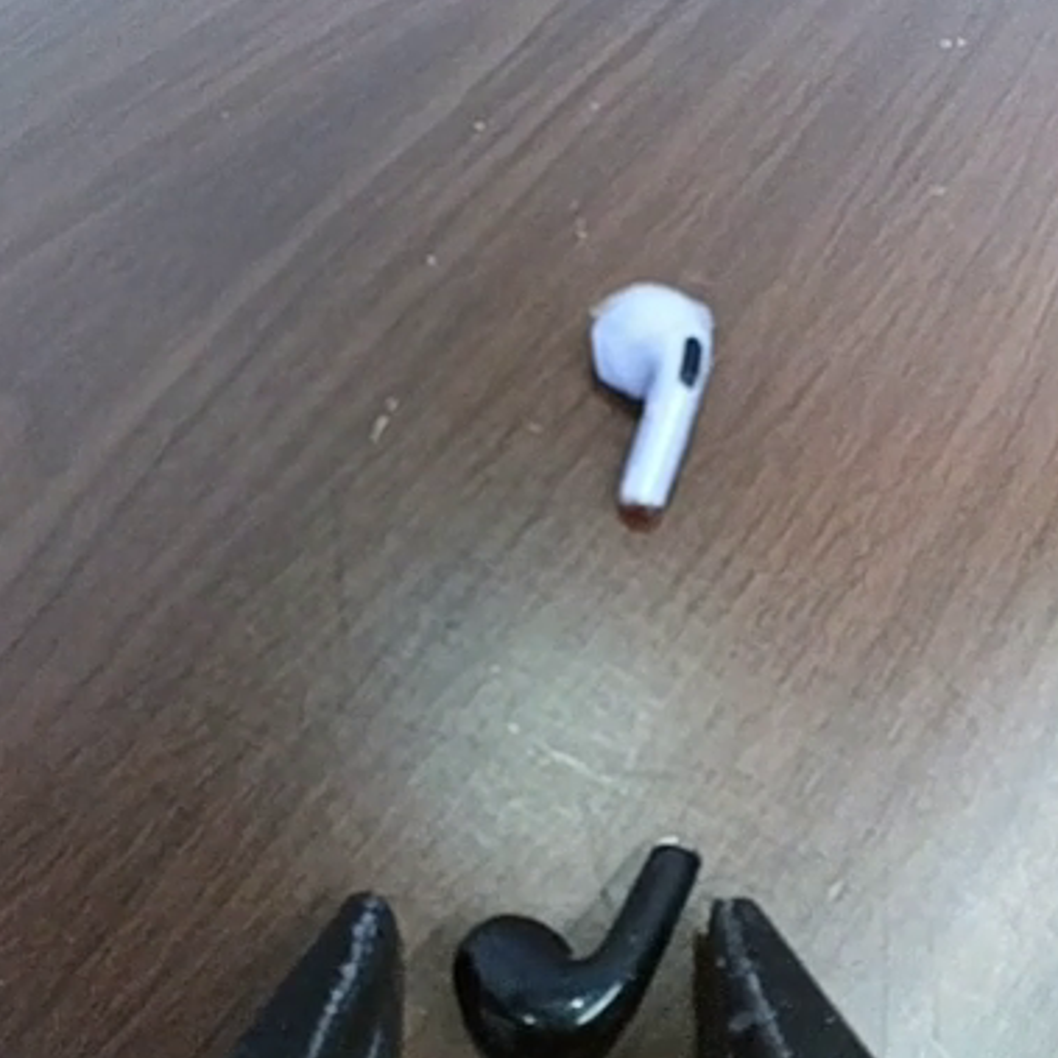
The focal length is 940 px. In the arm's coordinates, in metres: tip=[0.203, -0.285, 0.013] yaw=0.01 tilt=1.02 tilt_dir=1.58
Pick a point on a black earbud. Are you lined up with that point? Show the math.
Black earbud: at (548, 1011)
Where the gripper would land if it went straight down: (552, 942)
Error right in the picture ~ -0.001 m
Error up in the picture ~ -0.008 m
Picture right, in the arm's axes = (cos(yaw), sin(yaw)) = (cos(0.01), sin(0.01)) = (1.000, 0.010)
Picture up, in the arm's axes = (-sin(yaw), cos(yaw)) = (-0.010, 1.000)
Move = error right * picture right + error up * picture up = -0.001 * (1.000, 0.010) + (-0.008) * (-0.010, 1.000) = (-0.001, -0.008) m
Target = tip + move = (0.203, -0.285) + (-0.001, -0.008) = (0.202, -0.293) m
Length of the move = sqrt((-0.001)**2 + (-0.008)**2) = 0.008 m
Lined up (within 0.02 m)? 0.008 < 0.02, so yes
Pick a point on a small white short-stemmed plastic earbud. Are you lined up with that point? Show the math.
Small white short-stemmed plastic earbud: at (651, 330)
Where the gripper would land if it went straight down: (552, 942)
Error right in the picture ~ 0.013 m
Error up in the picture ~ 0.077 m
Picture right, in the arm's axes = (cos(yaw), sin(yaw)) = (cos(0.01), sin(0.01)) = (1.000, 0.010)
Picture up, in the arm's axes = (-sin(yaw), cos(yaw)) = (-0.010, 1.000)
Move = error right * picture right + error up * picture up = 0.013 * (1.000, 0.010) + 0.077 * (-0.010, 1.000) = (0.012, 0.077) m
Target = tip + move = (0.203, -0.285) + (0.012, 0.077) = (0.215, -0.208) m
Length of the move = sqrt(0.012**2 + 0.077**2) = 0.078 m
Lined up (within 0.02 m)? 0.078 >= 0.02, so no
